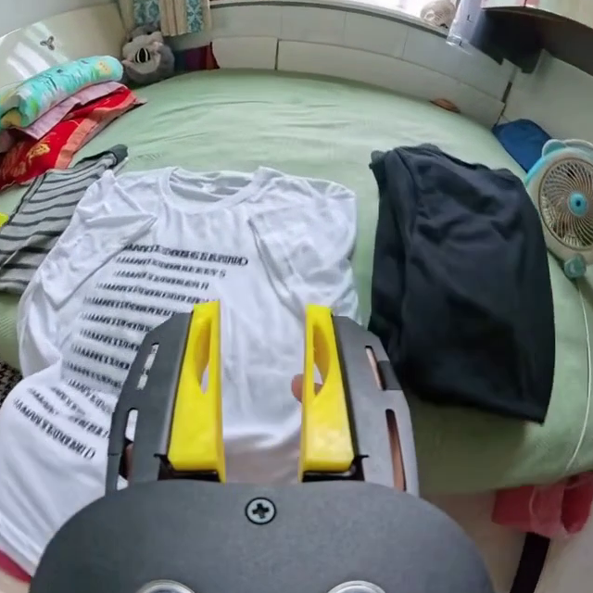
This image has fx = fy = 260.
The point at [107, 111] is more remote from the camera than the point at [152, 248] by 26cm.
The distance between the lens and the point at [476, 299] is 22cm.
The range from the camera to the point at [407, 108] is 97cm.
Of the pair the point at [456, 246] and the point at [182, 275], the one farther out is the point at [182, 275].
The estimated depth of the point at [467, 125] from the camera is 102cm.
